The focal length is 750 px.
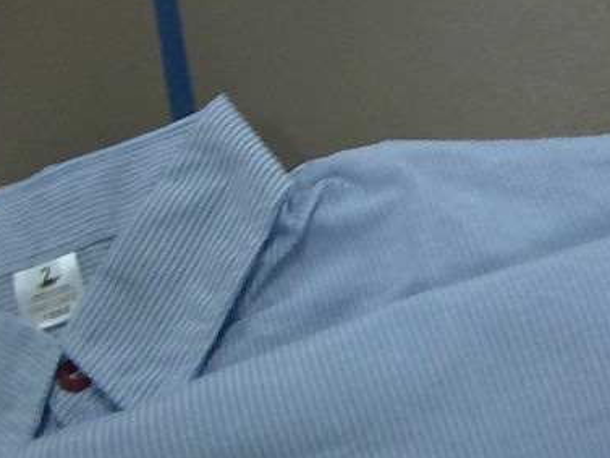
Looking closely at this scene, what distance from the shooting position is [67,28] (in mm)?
315

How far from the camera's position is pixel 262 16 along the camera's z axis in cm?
30.0

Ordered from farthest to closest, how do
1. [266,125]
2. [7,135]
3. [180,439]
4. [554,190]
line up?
[7,135]
[266,125]
[554,190]
[180,439]

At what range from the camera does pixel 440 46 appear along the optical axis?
11.01 inches

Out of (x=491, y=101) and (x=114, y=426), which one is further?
(x=491, y=101)

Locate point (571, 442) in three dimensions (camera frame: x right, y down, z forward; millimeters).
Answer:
(77, 62, 209)

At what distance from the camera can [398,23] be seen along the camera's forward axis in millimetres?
286

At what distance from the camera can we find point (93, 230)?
0.28 m

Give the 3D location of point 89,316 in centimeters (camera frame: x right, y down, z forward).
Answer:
(-7.3, 3.0, 26.2)

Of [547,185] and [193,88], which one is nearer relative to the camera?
[547,185]

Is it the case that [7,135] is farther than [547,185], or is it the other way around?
[7,135]

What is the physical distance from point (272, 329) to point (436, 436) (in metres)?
0.07

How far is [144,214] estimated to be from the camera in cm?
26.6

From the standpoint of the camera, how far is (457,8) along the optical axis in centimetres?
28.3

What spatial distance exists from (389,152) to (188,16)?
10.4cm

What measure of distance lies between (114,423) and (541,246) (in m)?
0.14

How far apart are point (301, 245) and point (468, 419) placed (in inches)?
3.31

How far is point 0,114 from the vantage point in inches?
12.17

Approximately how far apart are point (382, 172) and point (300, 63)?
60mm

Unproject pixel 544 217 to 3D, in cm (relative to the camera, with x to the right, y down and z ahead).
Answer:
(8.0, -0.4, 24.6)

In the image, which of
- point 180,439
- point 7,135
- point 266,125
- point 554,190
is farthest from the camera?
point 7,135

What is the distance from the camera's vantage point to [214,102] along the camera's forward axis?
0.28 m

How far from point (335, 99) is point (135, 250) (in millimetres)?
91
